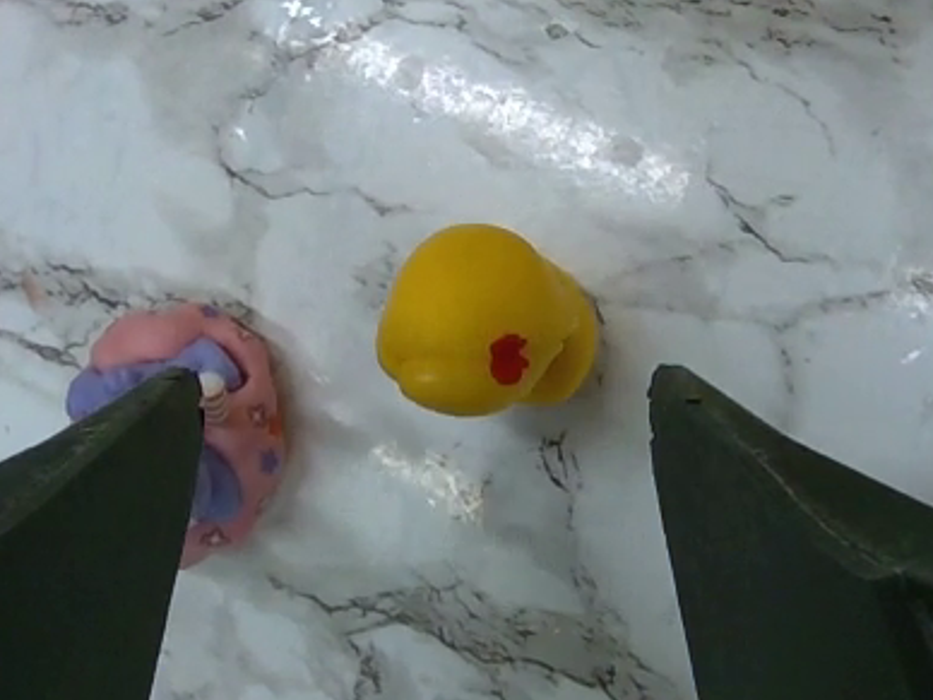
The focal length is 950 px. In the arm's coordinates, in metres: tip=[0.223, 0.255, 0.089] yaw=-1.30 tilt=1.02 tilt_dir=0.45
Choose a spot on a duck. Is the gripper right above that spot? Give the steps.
Duck: at (486, 323)
Where the gripper would land: (464, 390)
Offset right in the picture ≈ 0.003 m
Offset up in the picture ≈ 0.013 m
Picture right, in the arm's axes = (cos(yaw), sin(yaw)) = (cos(-1.30), sin(-1.30)) = (0.267, -0.964)
Picture up, in the arm's axes = (-sin(yaw), cos(yaw)) = (0.964, 0.267)
Move = offset right × picture right + offset up × picture up = 0.003 × (0.267, -0.964) + 0.013 × (0.964, 0.267) = (0.013, 0.001) m
Target = tip + move = (0.223, 0.255) + (0.013, 0.001) = (0.236, 0.256) m
Distance to move = √(0.013² + 0.001²) = 0.013 m
Lined up (within 0.02 m)? 0.013 < 0.02, so yes
